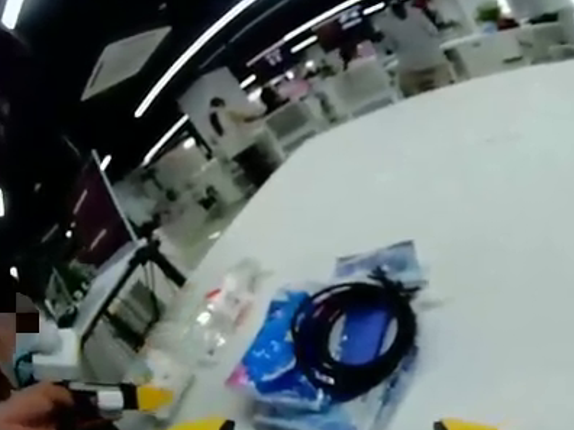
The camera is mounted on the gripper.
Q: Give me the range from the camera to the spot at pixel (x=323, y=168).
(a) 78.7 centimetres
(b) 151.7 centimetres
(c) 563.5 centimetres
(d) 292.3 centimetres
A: (a)
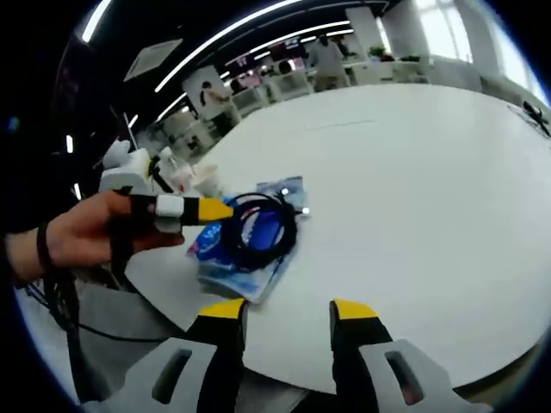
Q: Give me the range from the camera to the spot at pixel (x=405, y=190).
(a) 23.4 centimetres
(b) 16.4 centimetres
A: (a)
